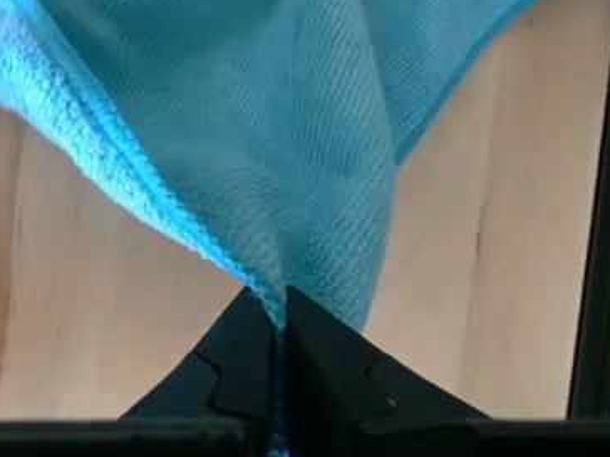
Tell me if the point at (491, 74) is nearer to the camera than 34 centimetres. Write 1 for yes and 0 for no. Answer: 1
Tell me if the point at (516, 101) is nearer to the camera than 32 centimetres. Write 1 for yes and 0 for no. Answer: 1
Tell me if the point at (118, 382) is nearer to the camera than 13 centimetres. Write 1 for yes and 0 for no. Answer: 0
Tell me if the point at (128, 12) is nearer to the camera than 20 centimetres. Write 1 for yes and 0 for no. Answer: 1
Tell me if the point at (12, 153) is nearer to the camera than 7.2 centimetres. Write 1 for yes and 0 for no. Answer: 0
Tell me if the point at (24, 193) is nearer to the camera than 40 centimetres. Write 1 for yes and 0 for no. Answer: 1
